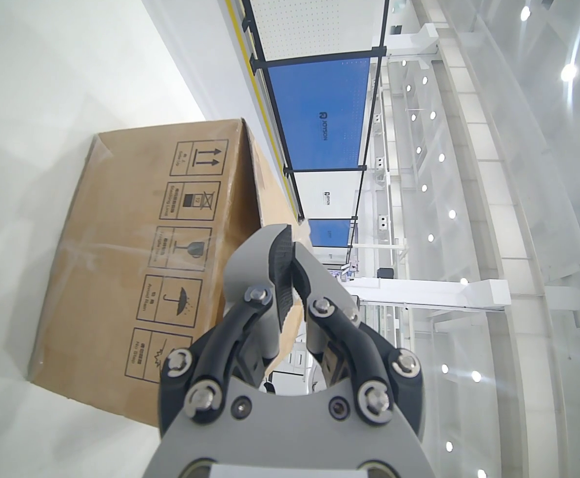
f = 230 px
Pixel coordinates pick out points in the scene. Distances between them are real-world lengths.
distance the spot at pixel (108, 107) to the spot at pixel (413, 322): 6967 millimeters
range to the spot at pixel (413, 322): 5884 millimeters
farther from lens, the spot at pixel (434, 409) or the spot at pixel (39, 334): the spot at pixel (434, 409)
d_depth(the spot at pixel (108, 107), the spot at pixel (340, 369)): 164 millimeters
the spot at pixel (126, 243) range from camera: 184 millimeters
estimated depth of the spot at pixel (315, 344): 89 millimeters
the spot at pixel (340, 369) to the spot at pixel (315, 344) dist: 14 millimeters
